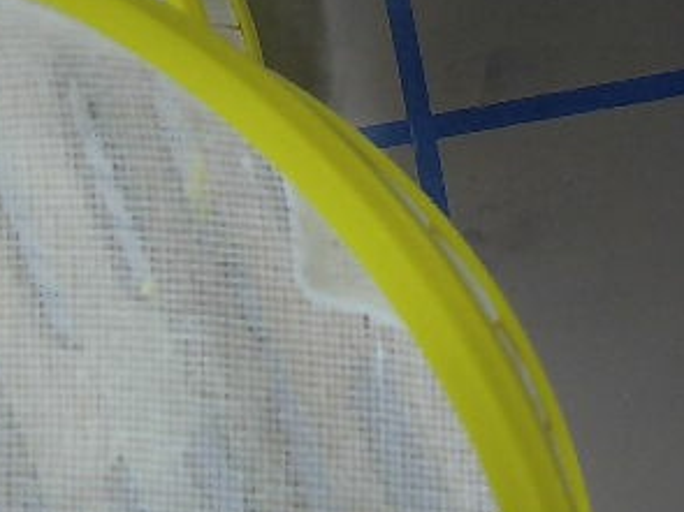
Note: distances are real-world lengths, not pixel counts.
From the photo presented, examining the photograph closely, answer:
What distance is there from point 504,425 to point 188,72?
0.05 m

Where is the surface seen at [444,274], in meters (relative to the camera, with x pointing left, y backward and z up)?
(-0.011, -0.119, -0.002)

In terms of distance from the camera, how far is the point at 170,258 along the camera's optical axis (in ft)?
0.55

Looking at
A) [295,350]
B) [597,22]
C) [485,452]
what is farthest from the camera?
[597,22]

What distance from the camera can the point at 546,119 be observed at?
1.398 ft

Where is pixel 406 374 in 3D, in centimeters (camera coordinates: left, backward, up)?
(-0.9, -15.6, -1.7)

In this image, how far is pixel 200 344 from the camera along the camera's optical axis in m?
0.17

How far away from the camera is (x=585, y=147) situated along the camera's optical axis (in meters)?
0.42

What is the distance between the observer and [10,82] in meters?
0.17

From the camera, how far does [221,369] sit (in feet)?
0.55

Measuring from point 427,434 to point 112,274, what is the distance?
5.5cm

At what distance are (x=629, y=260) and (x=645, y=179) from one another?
0.110 ft

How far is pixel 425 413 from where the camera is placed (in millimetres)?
155

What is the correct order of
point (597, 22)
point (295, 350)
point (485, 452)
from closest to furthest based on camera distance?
point (485, 452), point (295, 350), point (597, 22)

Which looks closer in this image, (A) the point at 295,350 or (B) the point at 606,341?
(A) the point at 295,350

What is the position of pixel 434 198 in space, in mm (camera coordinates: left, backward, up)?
(-38, -441, 24)

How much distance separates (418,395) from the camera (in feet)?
0.51

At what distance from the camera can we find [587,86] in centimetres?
42.1

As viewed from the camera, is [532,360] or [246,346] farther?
[246,346]

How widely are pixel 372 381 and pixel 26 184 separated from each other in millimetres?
61

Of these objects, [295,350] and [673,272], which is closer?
[295,350]

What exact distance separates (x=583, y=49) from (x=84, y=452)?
11.79 inches

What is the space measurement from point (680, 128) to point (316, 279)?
0.973 feet
